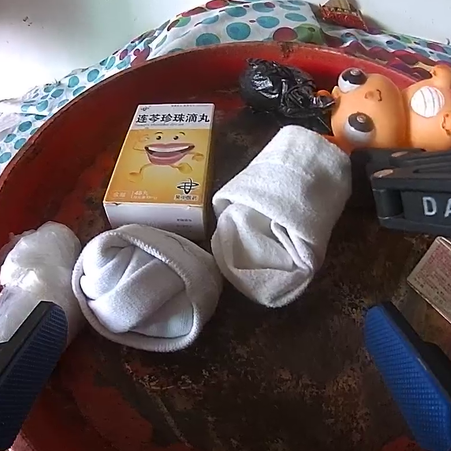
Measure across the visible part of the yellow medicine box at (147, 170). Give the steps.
Physical span ≈ 5.2 cm
Endpoints: (113, 169), (210, 173)
Span in pixels = √((210 − 113)² + (173 − 169)²) = 97 px
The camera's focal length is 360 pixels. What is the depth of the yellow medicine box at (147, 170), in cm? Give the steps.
Depth = focal length × physical span / span in pixels = 360 × 5.2 / 97 = 19.3 cm
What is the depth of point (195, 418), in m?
0.130
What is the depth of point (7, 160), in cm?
46.7
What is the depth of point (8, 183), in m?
0.175
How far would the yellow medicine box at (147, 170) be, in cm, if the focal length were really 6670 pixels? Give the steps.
Depth = focal length × physical span / span in pixels = 6670 × 5.2 / 97 = 357.6 cm
